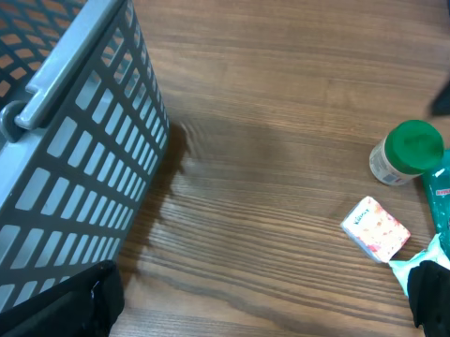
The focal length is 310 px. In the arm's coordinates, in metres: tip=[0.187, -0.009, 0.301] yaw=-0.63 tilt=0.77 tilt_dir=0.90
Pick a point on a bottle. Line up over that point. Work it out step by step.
Bottle: at (407, 153)
Spot straight below the gripper: (258, 269)
Gap right in the image ≈ 0.175 m
Gap up in the image ≈ 0.136 m
Image right, in the arm's axes = (cos(yaw), sin(yaw)) = (cos(-0.63), sin(-0.63)) = (0.808, -0.589)
Image up, in the arm's axes = (-sin(yaw), cos(yaw)) = (0.589, 0.808)
Move = gap right * image right + gap up * image up = 0.175 * (0.808, -0.589) + 0.136 * (0.589, 0.808) = (0.222, 0.007) m
New position = tip + move = (0.187, -0.009) + (0.222, 0.007) = (0.409, -0.002) m
Distance to move = sqrt(0.222^2 + 0.007^2) = 0.222 m
Lined up already (within 0.02 m)? 0.222 >= 0.02, so no
